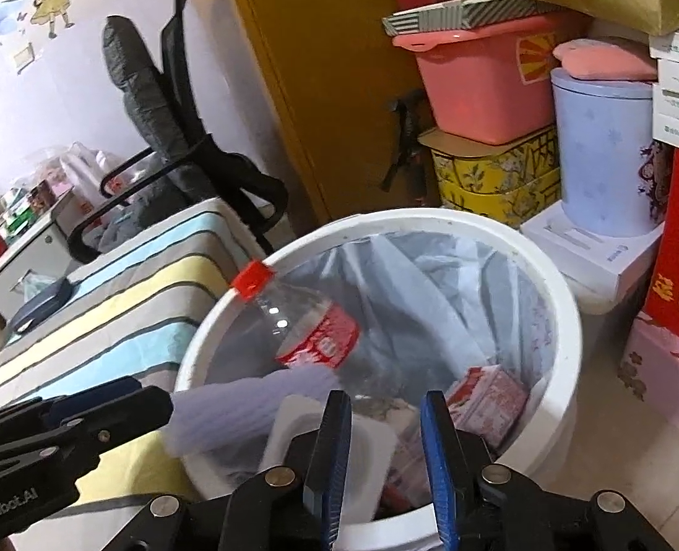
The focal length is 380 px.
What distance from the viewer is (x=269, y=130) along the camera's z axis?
0.731 metres

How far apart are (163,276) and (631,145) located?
0.599 metres

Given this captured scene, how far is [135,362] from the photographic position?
0.869 ft

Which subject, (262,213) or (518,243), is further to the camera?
(262,213)

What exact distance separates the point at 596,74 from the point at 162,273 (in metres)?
0.591

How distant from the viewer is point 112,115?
3.537ft

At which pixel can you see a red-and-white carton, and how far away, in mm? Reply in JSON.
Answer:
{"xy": [488, 401], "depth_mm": 233}

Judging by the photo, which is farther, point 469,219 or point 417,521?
point 469,219

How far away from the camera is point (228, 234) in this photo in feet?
1.471

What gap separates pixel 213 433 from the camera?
0.565 feet

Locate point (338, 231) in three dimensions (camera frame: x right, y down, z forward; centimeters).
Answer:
(-0.1, -3.5, 30.1)

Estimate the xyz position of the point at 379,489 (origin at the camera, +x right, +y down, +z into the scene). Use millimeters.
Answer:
(18, 106, 168)

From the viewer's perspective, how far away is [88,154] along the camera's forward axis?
40.07 inches

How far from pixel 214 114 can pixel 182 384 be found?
1.249 metres

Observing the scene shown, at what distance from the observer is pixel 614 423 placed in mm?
526

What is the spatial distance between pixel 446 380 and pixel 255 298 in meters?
0.181

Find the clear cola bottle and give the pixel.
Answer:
(302, 325)

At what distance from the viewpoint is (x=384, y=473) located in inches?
6.77

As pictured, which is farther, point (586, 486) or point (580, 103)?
point (586, 486)
